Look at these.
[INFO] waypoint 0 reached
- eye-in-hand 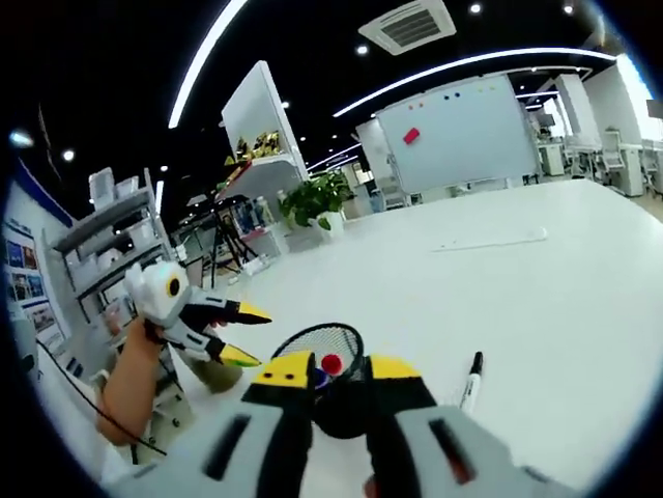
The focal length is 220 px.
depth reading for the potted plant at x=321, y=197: 37.3 inches
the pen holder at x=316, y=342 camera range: 8.0 inches
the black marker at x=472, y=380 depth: 6.1 inches
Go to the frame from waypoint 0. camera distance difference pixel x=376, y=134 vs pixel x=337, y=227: 138.8 inches
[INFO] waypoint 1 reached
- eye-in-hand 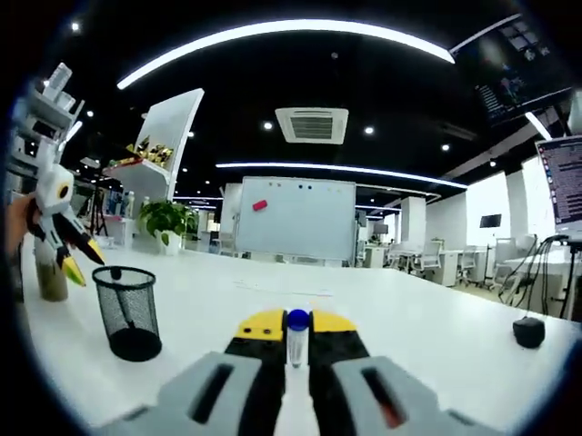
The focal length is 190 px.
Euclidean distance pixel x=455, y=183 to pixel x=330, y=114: 167.5 inches
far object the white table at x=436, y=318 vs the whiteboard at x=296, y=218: The whiteboard
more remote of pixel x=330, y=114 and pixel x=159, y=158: Pixel x=330, y=114
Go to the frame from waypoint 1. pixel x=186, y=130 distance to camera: 47.4 inches
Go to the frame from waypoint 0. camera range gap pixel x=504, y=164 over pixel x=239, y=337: 18.3 inches
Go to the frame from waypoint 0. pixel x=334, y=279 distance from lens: 22.4 inches
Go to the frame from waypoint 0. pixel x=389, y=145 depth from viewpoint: 49.5 inches
